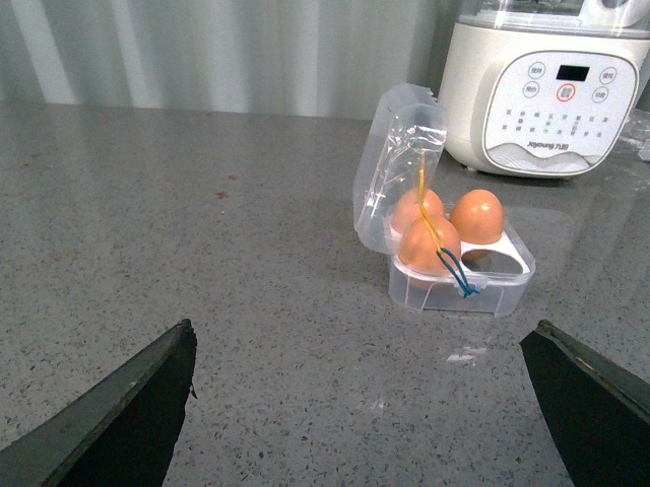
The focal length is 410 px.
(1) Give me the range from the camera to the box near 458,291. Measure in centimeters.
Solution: Depth: 26.7 cm.
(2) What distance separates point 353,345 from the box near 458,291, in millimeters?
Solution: Estimated: 79 mm.
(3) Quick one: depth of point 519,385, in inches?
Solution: Estimated at 9.1 in.
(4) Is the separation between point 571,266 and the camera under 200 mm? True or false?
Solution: false
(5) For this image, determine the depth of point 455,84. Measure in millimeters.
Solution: It's roughly 491 mm from the lens.
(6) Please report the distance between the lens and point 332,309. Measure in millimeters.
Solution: Approximately 278 mm.
